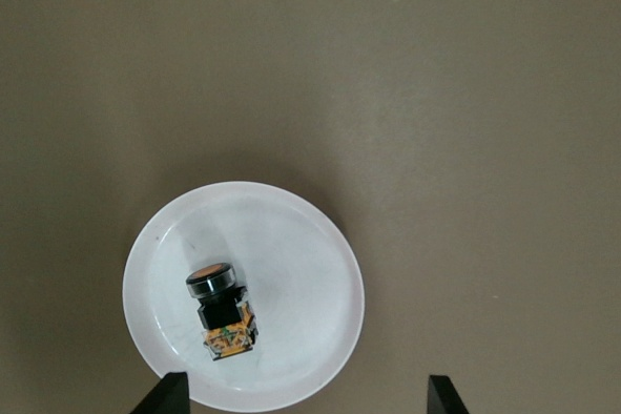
1. Looking at the image, how far left or right of the fingertips is the white plate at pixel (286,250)?
Left by 2.9 centimeters.
2. How far forward until the jaws are level with the white plate?
15.8 centimeters.
